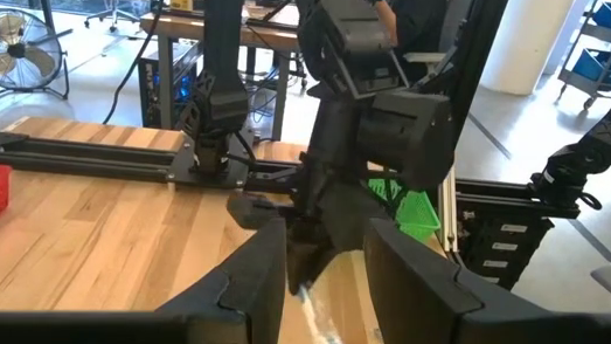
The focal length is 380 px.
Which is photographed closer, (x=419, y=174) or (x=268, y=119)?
(x=419, y=174)

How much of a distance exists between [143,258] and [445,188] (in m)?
0.44

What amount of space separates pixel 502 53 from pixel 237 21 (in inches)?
162.28

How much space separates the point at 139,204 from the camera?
55.5 centimetres

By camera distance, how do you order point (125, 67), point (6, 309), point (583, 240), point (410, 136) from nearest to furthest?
point (410, 136), point (6, 309), point (583, 240), point (125, 67)

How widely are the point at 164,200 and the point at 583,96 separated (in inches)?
210.61

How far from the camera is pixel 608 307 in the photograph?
1.73 m

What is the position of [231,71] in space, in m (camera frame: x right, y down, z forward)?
(-0.103, -0.139, 0.524)

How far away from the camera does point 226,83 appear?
1.720 feet

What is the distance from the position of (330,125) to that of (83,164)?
18.31 inches

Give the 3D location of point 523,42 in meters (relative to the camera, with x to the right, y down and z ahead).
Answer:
(2.172, -1.286, 3.771)

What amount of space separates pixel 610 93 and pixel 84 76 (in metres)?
5.08

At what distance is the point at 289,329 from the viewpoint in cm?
40.8

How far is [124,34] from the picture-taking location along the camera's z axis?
4.08 meters

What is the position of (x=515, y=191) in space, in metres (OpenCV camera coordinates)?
(0.378, 0.035, 0.686)

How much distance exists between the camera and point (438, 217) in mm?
579

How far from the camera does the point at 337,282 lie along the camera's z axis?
475 millimetres

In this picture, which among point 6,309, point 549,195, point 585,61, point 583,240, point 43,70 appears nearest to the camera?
point 6,309

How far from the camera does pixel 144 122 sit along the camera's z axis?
234.2 centimetres

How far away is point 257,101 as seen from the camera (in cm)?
273.7

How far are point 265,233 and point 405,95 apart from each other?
0.824 ft

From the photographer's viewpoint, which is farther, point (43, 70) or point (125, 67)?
point (125, 67)

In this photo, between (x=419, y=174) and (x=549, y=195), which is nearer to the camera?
(x=419, y=174)
